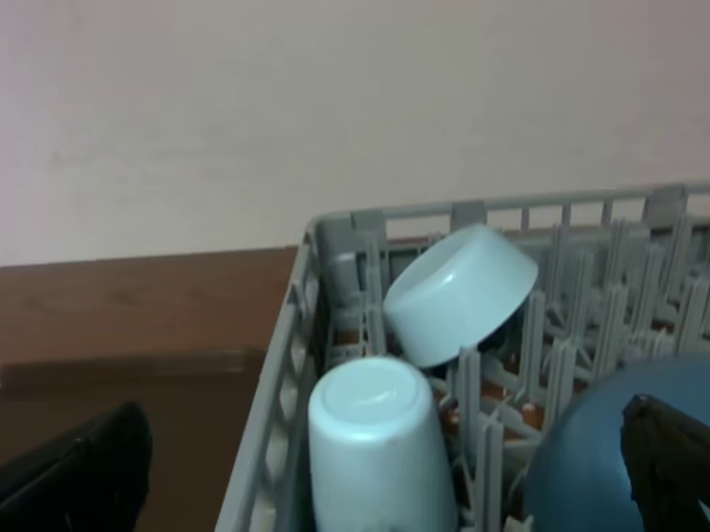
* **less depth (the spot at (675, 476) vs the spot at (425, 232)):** the spot at (675, 476)
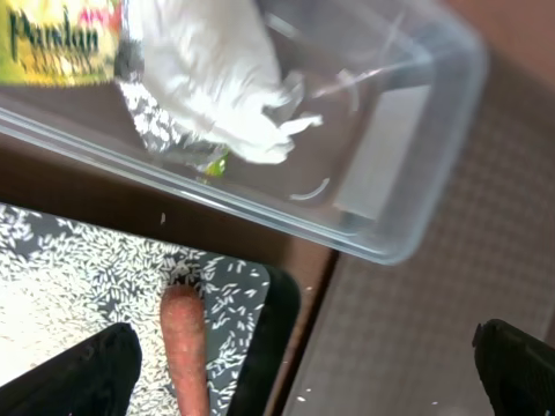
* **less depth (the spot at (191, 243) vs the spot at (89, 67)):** the spot at (89, 67)
